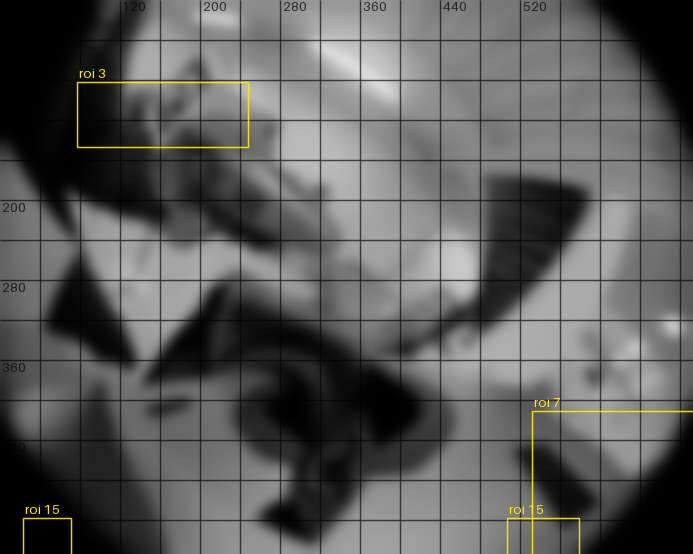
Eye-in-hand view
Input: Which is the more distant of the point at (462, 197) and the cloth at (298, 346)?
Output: point at (462, 197)
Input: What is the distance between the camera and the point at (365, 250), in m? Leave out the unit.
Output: 3.34
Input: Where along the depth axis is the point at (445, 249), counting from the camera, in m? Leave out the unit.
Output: 3.27
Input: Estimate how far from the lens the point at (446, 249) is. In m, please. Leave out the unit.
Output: 3.27
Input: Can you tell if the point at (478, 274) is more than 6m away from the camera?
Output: No
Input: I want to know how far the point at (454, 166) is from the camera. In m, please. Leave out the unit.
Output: 1.69
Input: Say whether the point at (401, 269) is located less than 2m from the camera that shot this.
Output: No
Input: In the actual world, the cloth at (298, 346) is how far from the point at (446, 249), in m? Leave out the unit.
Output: 3.98
